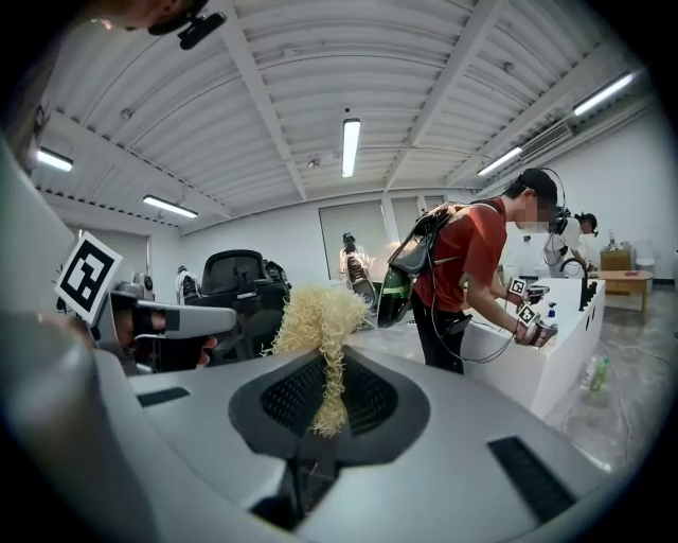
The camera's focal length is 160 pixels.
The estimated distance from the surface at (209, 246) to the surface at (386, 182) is 15.7 ft.
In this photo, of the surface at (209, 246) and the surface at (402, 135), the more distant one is the surface at (209, 246).
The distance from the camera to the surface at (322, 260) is 12.1 ft.
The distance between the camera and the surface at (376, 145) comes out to 7.3 ft.
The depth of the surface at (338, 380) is 0.3 ft.
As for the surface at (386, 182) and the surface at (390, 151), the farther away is the surface at (386, 182).
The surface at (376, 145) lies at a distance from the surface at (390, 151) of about 1.1 ft.
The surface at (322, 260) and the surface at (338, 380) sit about 11.9 ft from each other.
